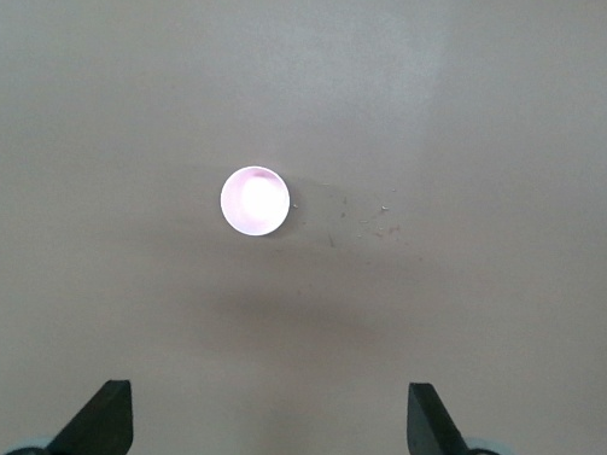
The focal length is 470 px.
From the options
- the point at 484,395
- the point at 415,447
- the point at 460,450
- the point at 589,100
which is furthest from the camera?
the point at 484,395

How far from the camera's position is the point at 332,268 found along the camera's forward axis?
615 millimetres

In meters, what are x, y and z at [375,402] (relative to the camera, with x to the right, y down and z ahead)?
(0.100, 0.241, 0.649)

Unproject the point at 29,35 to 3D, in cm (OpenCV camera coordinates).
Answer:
(-34.2, -23.9, 57.1)

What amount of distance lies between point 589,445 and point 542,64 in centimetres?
51.7

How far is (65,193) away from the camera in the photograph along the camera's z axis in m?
0.609

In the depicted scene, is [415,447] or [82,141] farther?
[82,141]

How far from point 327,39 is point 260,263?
294mm

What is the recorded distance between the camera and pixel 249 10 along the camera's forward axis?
55.5 centimetres

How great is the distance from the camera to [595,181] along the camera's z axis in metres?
0.578

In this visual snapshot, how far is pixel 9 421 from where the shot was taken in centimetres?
68.0

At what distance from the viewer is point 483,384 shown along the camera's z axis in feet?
2.091

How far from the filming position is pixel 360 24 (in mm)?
553

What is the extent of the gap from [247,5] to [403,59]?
19.9 cm

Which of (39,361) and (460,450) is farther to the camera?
(39,361)

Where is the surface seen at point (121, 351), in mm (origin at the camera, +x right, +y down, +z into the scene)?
(-254, 173, 651)

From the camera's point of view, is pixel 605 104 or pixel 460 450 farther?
pixel 605 104

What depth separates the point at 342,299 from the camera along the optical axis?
24.51 inches

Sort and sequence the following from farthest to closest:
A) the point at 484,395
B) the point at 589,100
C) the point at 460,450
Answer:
the point at 484,395
the point at 589,100
the point at 460,450

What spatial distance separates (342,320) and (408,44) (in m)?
0.360

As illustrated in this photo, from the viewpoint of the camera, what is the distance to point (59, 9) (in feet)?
1.847

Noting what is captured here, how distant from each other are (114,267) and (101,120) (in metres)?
0.194

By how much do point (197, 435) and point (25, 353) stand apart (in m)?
0.268
